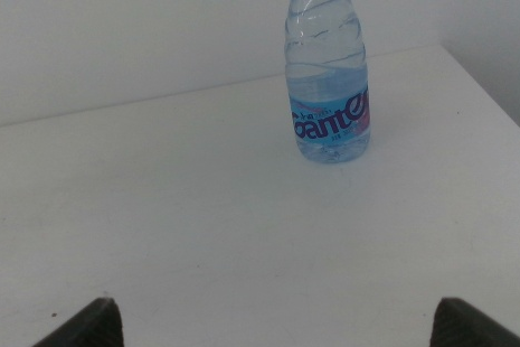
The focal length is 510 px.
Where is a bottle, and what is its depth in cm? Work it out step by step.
Location: (324, 52)
Endpoints: (287, 82), (367, 78)
Size in the image = sqrt((367 - 287)^2 + (82 - 78)^2) = 80 px
Physical size ≈ 6.2 cm
Depth = focal length * physical size / size in the image = 510 * 6.2 / 80 = 39.5 cm
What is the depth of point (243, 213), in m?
0.403
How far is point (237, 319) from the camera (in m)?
0.316
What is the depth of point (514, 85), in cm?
63.1
